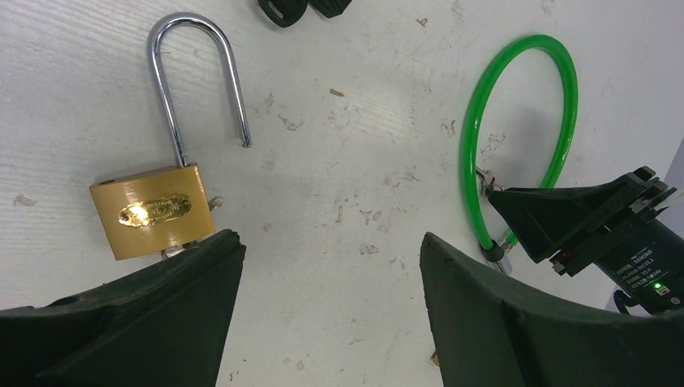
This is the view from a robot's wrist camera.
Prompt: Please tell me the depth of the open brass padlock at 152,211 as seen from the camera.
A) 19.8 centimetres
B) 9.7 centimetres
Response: A

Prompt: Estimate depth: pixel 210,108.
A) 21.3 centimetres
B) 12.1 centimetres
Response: A

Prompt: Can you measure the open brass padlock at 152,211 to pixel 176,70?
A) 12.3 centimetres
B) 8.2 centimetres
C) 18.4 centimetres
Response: B

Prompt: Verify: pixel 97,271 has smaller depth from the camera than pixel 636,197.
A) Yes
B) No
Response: A

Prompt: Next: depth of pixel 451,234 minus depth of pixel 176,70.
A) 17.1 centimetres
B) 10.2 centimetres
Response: A

